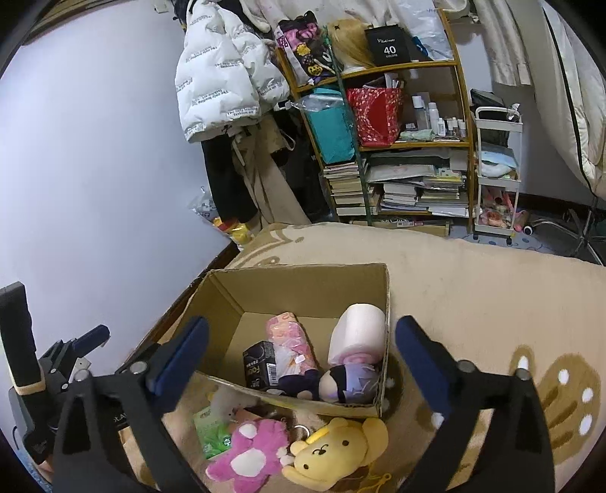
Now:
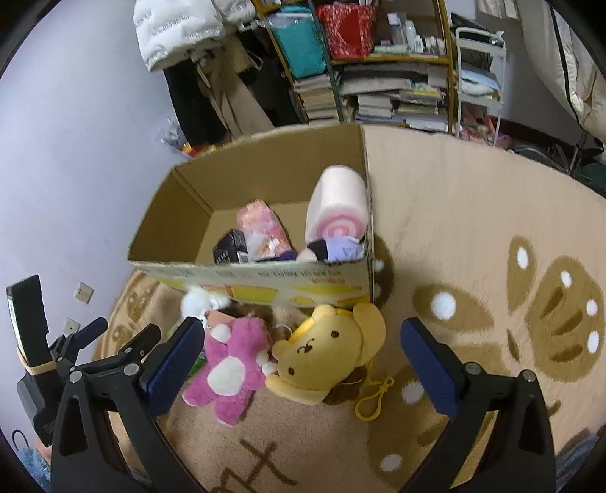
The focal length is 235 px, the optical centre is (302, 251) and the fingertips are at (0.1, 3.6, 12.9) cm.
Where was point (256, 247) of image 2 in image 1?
[284, 360]
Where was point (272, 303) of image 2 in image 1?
[293, 408]
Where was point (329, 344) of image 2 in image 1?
[340, 451]
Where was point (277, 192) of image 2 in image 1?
[305, 308]
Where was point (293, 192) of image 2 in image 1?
[320, 310]
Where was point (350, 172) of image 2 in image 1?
[373, 308]
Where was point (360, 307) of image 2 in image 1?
[369, 423]
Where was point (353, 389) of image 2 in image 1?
[355, 482]
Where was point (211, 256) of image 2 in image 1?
[242, 359]
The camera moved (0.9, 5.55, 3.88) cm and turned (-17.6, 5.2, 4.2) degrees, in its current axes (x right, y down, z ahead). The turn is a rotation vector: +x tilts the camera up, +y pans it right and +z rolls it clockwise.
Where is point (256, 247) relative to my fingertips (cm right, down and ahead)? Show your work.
Same point in image 1: (284, 360)
Lens distortion: too large to triangulate
Estimated depth ≈ 25.4 cm
Right of the camera = (x - centre x) * depth / focal length = (256 - 302) * 25.4 / 235 = -5.0 cm
Down from the camera = (y - centre y) * depth / focal length = (247 - 251) * 25.4 / 235 = -0.4 cm
Offset = (right, down, depth) - fingertips = (-5.0, -0.4, 25.4) - (0.1, 3.6, 12.9) = (-5.1, -4.0, 12.5) cm
Between the fingers? no
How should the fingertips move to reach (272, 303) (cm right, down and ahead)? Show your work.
Same point in image 1: (293, 408)
Lens distortion: too large to triangulate
Estimated depth ≈ 24.1 cm
Right of the camera ≈ -3.2 cm
Down from the camera ≈ 5.5 cm
Offset = (right, down, depth) - fingertips = (-3.2, 5.5, 24.1) - (0.1, 3.6, 12.9) = (-3.3, 1.9, 11.2) cm
Between the fingers? no
